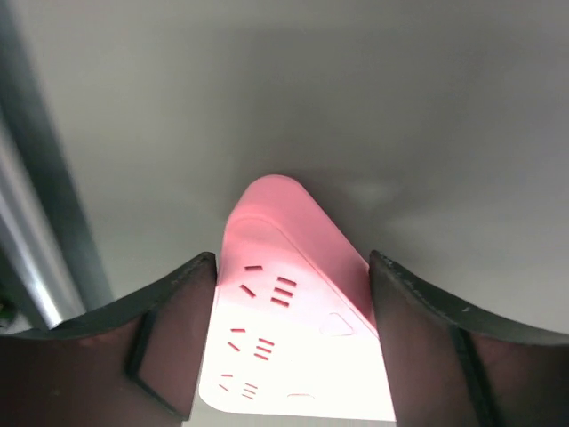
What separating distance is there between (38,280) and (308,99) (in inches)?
6.91

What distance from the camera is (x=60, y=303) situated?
8.03 inches

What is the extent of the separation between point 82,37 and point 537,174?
183 millimetres

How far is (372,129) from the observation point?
135 millimetres

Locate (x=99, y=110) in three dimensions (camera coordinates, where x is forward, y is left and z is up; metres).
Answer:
(0.138, 0.076, 0.041)

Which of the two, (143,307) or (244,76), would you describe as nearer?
(143,307)

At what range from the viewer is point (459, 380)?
0.218 feet

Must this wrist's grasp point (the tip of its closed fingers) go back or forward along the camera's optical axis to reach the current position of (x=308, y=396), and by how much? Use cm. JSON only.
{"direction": "forward", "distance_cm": 2.7}

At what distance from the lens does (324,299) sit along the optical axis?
13.6 cm

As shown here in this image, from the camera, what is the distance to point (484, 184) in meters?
0.14

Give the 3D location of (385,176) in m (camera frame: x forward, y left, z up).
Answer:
(0.147, -0.041, 0.016)

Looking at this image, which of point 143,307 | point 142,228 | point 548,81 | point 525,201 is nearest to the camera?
point 143,307

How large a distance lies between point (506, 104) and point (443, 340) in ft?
0.32

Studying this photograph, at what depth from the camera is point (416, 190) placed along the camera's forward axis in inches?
5.88

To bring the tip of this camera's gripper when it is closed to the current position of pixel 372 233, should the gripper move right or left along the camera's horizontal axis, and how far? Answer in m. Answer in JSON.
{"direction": "right", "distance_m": 0.038}

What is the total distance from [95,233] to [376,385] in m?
0.16

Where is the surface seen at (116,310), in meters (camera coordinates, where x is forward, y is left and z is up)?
(0.085, 0.043, -0.024)

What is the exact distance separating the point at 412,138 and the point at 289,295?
7.9 centimetres

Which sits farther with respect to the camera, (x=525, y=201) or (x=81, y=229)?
(x=81, y=229)

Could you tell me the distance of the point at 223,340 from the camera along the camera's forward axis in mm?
162

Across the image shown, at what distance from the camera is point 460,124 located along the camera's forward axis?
5.17 inches

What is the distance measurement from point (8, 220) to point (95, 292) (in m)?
0.06

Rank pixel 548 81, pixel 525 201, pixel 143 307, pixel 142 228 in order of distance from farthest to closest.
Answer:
pixel 142 228 → pixel 525 201 → pixel 548 81 → pixel 143 307

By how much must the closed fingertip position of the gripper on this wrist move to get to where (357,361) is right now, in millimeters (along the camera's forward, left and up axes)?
(3, -29, -46)

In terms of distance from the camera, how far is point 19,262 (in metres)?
0.18

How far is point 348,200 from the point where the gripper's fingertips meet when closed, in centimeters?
3.6

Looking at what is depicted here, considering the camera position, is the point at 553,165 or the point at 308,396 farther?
the point at 308,396
